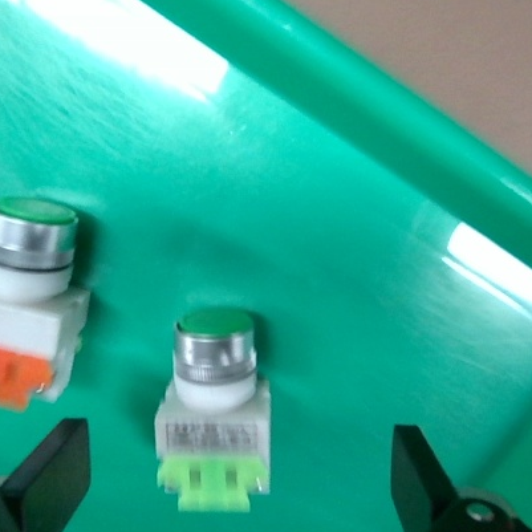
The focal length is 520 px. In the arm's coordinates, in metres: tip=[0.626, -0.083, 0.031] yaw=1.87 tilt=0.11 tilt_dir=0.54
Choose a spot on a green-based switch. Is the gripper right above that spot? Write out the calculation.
Green-based switch: pixel (212, 414)
Spot straight below the gripper: (241, 449)
Gap right in the picture: about -0.009 m
Gap up in the picture: about 0.012 m
Picture right, in the arm's axes = (cos(yaw), sin(yaw)) = (cos(1.87), sin(1.87)) = (-0.295, 0.956)
Picture up, in the arm's axes = (-sin(yaw), cos(yaw)) = (-0.956, -0.295)
Move = gap right * picture right + gap up * picture up = -0.009 * (-0.295, 0.956) + 0.012 * (-0.956, -0.295) = (-0.009, -0.012) m
Goal = tip + move = (0.626, -0.083) + (-0.009, -0.012) = (0.617, -0.095) m
Distance to move = sqrt((-0.009)^2 + (-0.012)^2) = 0.015 m
Lined up (within 0.02 m)? 0.015 < 0.02, so yes
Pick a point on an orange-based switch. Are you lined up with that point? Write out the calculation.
Orange-based switch: pixel (11, 305)
Spot straight below the gripper: (241, 449)
Gap right in the picture: about -0.069 m
Gap up in the picture: about 0.051 m
Picture right, in the arm's axes = (cos(yaw), sin(yaw)) = (cos(1.87), sin(1.87)) = (-0.295, 0.956)
Picture up, in the arm's axes = (-sin(yaw), cos(yaw)) = (-0.956, -0.295)
Move = gap right * picture right + gap up * picture up = -0.069 * (-0.295, 0.956) + 0.051 * (-0.956, -0.295) = (-0.028, -0.081) m
Goal = tip + move = (0.626, -0.083) + (-0.028, -0.081) = (0.598, -0.164) m
Distance to move = sqrt((-0.028)^2 + (-0.081)^2) = 0.086 m
Lined up (within 0.02 m)? 0.086 >= 0.02, so no
